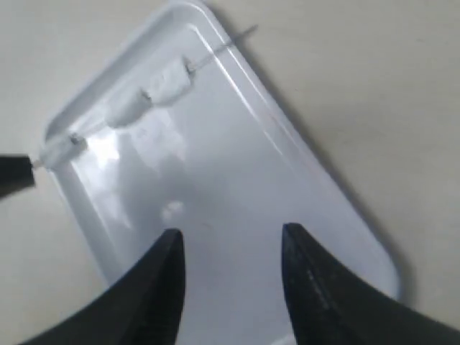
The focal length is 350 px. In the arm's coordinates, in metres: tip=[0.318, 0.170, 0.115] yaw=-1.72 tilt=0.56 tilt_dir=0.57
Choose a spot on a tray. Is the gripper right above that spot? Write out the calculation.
Tray: at (214, 165)
Going straight down, the gripper lands at: (301, 217)
Offset right in the picture ≈ -0.067 m
Offset up in the picture ≈ 0.035 m
Picture right, in the arm's axes = (cos(yaw), sin(yaw)) = (cos(-1.72), sin(-1.72)) = (-0.149, -0.989)
Picture up, in the arm's axes = (-sin(yaw), cos(yaw)) = (0.989, -0.149)
Move = offset right × picture right + offset up × picture up = -0.067 × (-0.149, -0.989) + 0.035 × (0.989, -0.149) = (0.045, 0.061) m
New position = tip + move = (0.318, 0.170) + (0.045, 0.061) = (0.363, 0.231) m
Length of the move = √(0.045² + 0.061²) = 0.076 m
Lined up (within 0.02 m)? 0.076 ≥ 0.02, so no
